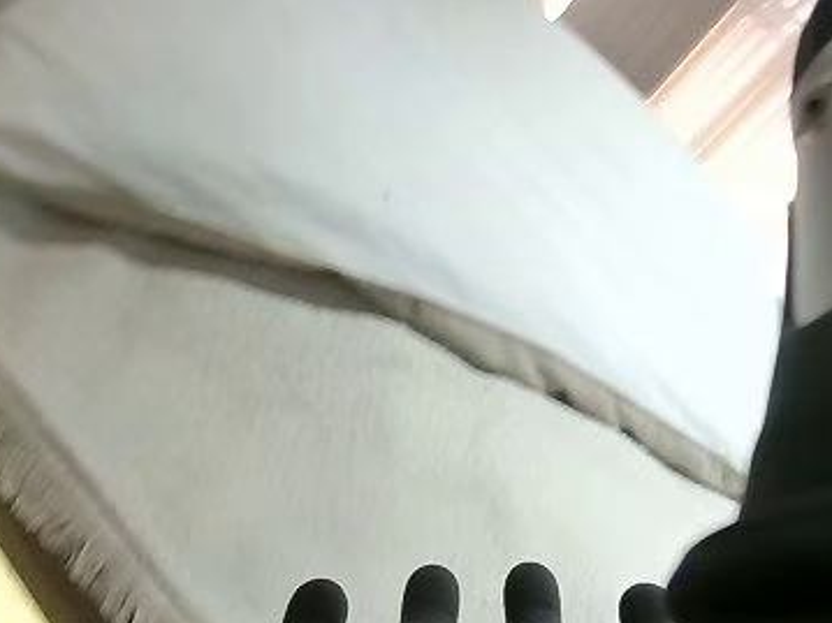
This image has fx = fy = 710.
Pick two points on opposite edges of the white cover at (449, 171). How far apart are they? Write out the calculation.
True size ≈ 74.1 cm
Opposite edges: (0, 18), (761, 277)
Size in pixels = sqrt((761 - 0)^2 + (277 - 18)^2) = 804 px
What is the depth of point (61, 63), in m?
0.483
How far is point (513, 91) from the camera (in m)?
0.744
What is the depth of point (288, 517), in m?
0.464
